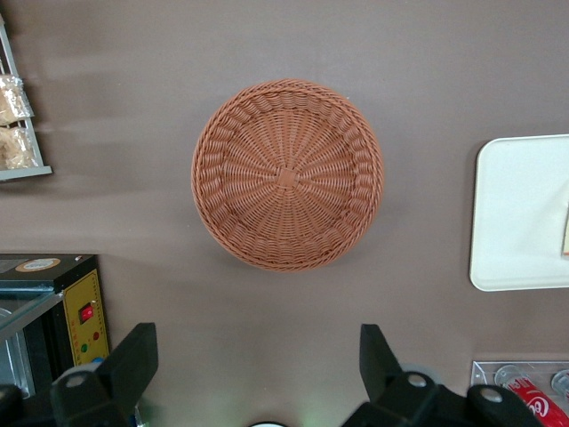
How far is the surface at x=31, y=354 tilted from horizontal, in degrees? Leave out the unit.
6
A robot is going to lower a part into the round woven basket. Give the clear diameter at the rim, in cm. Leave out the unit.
27.5
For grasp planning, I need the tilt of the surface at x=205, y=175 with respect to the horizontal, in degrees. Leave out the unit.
56
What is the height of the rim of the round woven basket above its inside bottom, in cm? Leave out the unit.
4.7
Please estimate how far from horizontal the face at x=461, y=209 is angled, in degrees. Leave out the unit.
0
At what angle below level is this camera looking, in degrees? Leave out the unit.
77
